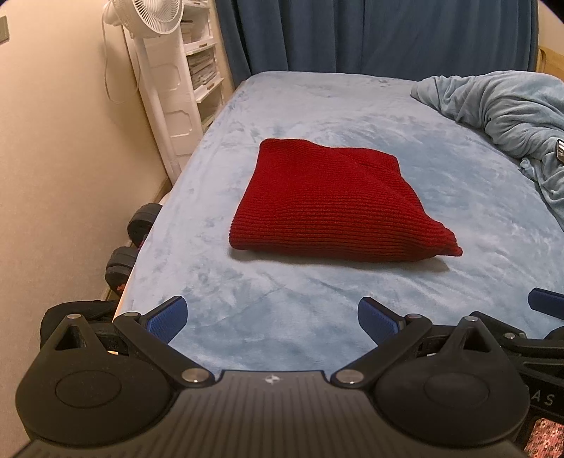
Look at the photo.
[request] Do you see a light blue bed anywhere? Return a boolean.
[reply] true
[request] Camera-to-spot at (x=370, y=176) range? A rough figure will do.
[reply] 379 millimeters
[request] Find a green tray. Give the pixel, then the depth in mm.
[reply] I don't see a green tray.
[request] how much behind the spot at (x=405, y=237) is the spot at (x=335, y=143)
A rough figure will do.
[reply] 313 millimeters
